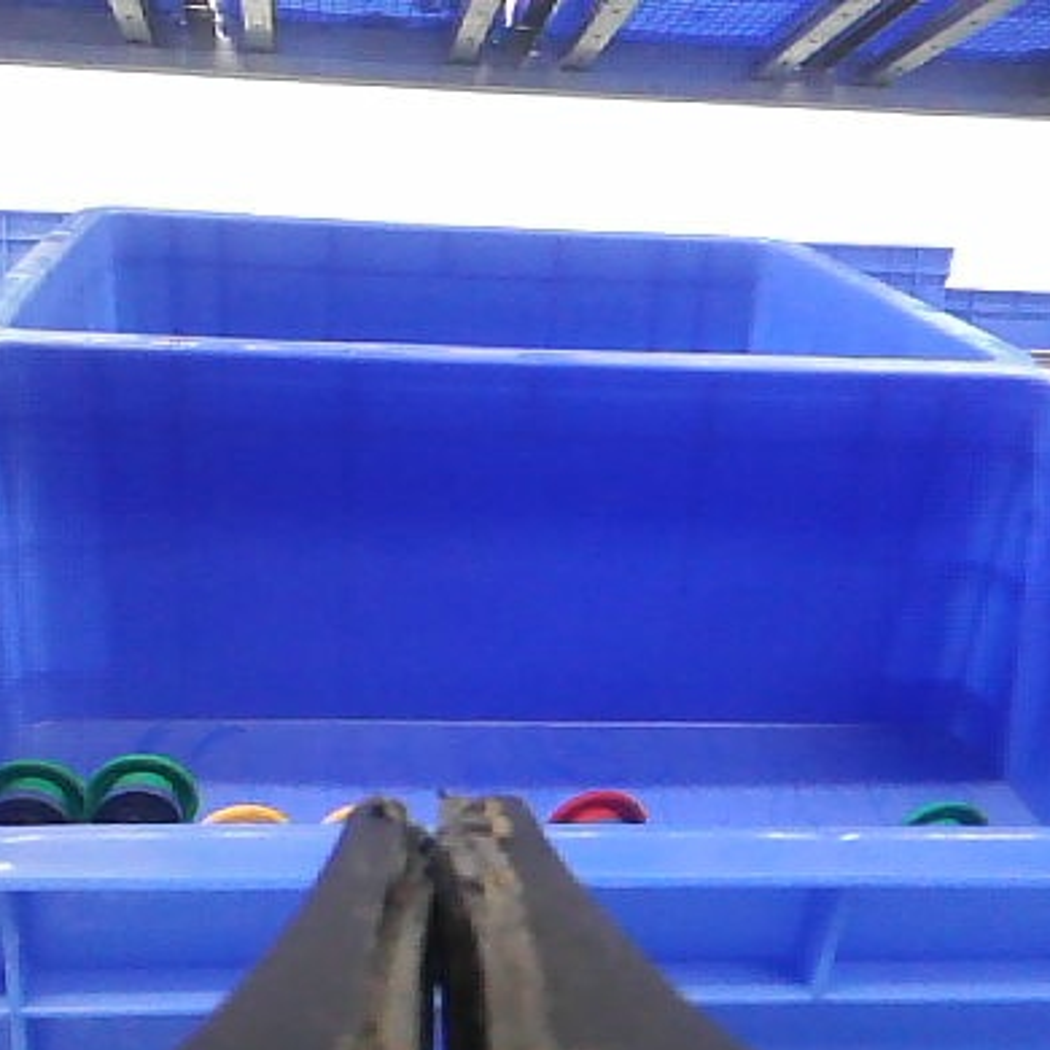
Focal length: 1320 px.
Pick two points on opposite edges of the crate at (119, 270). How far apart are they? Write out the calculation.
Real size ≈ 42.5 cm
Edge pixels: (16, 267), (909, 300)
Size in the image = √((909 - 16)² + (300 - 267)²) = 894 px
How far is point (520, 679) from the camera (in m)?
0.551
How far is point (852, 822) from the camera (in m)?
0.513
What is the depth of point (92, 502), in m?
0.498
